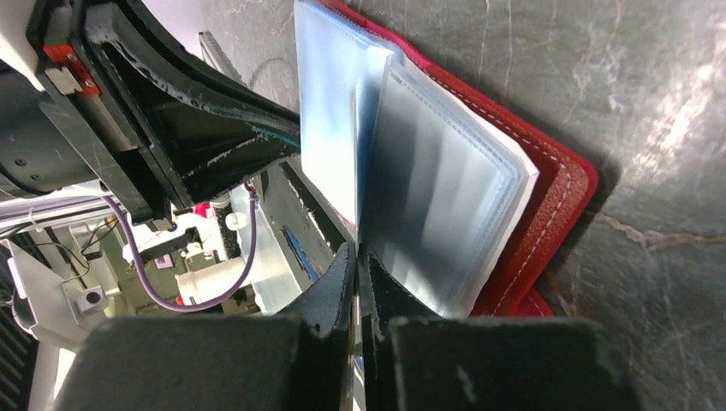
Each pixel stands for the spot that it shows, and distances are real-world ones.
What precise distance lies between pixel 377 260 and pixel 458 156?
41mm

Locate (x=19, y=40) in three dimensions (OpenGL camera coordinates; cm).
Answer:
(-11.2, 5.4, -12.0)

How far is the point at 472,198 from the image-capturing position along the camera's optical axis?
105mm

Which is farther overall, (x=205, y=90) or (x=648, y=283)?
(x=205, y=90)

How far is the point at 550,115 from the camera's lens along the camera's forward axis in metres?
0.085

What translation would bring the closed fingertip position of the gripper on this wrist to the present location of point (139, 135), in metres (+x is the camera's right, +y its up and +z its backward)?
(-0.093, 0.047, -0.006)

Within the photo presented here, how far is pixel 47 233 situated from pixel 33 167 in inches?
28.00

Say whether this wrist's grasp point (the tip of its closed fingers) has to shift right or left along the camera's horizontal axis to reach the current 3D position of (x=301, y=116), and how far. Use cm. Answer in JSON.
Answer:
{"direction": "left", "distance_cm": 3.1}

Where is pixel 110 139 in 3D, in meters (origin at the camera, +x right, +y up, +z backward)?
(-0.102, 0.028, -0.149)

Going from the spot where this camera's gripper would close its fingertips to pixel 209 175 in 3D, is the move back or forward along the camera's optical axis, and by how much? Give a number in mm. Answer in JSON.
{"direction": "forward", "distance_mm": 53}

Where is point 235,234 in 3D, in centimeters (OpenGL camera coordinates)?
(-31.1, -6.7, -91.6)

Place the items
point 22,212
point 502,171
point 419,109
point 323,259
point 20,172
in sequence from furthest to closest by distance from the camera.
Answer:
1. point 22,212
2. point 323,259
3. point 20,172
4. point 419,109
5. point 502,171

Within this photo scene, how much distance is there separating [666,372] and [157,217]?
19.7cm

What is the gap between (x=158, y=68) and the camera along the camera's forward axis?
15.1cm

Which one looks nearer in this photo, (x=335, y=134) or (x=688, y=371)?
(x=688, y=371)

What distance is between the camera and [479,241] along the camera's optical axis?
10.5 cm

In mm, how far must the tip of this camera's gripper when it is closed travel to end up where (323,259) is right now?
141

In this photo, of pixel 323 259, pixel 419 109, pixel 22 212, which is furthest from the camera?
pixel 22 212

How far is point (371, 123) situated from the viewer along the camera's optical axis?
14.3cm

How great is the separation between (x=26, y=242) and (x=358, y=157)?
0.820m

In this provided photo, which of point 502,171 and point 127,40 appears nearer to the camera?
point 502,171

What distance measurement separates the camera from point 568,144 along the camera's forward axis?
83 millimetres

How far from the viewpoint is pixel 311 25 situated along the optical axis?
170mm

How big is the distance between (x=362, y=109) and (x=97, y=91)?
0.097m

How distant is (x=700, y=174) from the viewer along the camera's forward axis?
0.063 m

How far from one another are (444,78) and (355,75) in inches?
1.78

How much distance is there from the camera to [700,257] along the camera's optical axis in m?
0.066
